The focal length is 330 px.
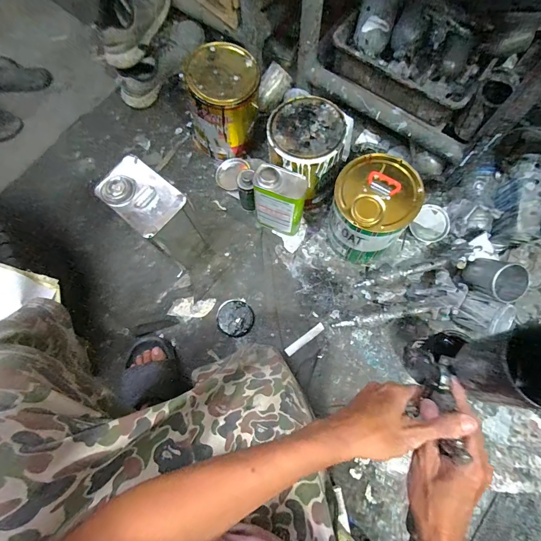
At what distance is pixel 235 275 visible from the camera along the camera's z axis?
2.595 feet

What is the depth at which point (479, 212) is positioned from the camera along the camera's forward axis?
739mm

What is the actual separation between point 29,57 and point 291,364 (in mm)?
1112

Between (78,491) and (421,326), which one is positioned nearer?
(78,491)

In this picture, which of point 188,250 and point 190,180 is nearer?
point 188,250

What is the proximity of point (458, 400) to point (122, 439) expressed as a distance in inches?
14.67

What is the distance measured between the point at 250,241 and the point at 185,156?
0.31 meters

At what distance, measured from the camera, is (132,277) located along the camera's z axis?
788 mm

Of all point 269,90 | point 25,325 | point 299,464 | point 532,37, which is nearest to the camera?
point 299,464

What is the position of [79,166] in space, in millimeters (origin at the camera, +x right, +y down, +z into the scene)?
(-537, -292, 915)

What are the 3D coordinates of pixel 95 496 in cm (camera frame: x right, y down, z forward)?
(-17.9, 23.0, 33.2)

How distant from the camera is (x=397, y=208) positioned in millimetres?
615

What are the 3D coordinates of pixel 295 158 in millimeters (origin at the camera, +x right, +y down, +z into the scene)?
(50, -224, 651)

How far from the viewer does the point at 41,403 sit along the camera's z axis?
29.9 centimetres

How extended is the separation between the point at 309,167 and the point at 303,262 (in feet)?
0.77

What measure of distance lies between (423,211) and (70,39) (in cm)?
116.0

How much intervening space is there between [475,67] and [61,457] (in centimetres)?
96.3

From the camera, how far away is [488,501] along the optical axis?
0.65m

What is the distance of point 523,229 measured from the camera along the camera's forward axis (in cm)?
69.3

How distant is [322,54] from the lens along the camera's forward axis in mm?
806

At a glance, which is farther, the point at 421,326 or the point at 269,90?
the point at 269,90

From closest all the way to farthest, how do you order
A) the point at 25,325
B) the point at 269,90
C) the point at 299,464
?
1. the point at 299,464
2. the point at 25,325
3. the point at 269,90

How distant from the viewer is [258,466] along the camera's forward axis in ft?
0.98
